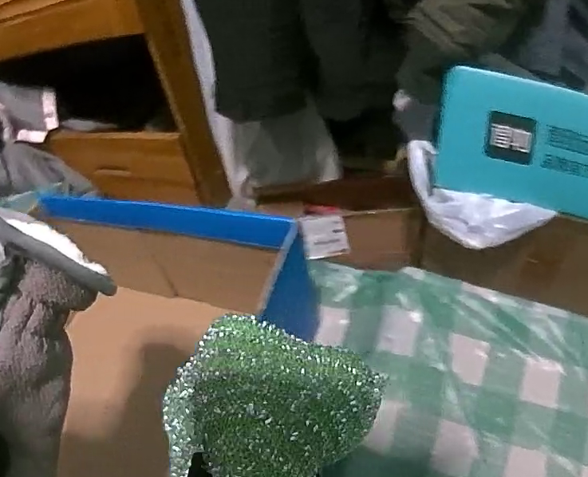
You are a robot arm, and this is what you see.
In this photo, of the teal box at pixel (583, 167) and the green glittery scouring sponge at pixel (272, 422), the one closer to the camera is the green glittery scouring sponge.
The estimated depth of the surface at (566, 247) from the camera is 536 millimetres.
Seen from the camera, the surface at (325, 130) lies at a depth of 880 millimetres.
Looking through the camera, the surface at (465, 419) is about 302 millimetres away.
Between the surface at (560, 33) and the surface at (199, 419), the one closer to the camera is the surface at (199, 419).
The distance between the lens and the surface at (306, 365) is 128 millimetres.
